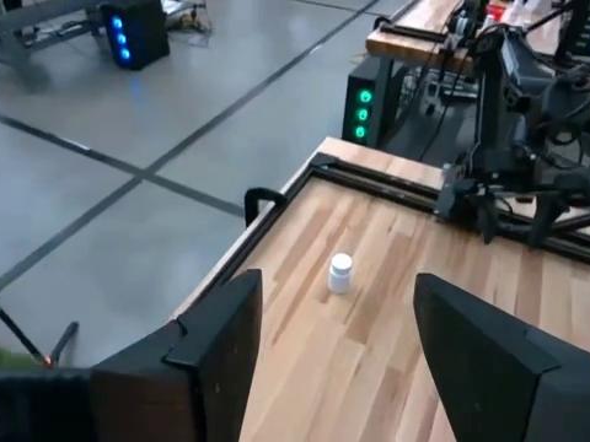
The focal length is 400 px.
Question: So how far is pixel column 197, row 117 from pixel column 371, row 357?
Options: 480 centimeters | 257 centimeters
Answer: 257 centimeters

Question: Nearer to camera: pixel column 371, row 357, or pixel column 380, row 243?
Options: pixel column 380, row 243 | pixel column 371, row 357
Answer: pixel column 371, row 357

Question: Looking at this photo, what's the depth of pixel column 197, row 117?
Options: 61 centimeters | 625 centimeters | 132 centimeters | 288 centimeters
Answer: 288 centimeters

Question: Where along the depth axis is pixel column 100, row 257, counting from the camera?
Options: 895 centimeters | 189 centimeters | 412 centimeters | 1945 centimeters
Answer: 189 centimeters

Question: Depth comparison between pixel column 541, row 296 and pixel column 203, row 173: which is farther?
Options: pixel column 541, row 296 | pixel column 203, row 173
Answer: pixel column 203, row 173

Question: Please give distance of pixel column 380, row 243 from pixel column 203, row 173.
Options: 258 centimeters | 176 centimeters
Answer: 176 centimeters

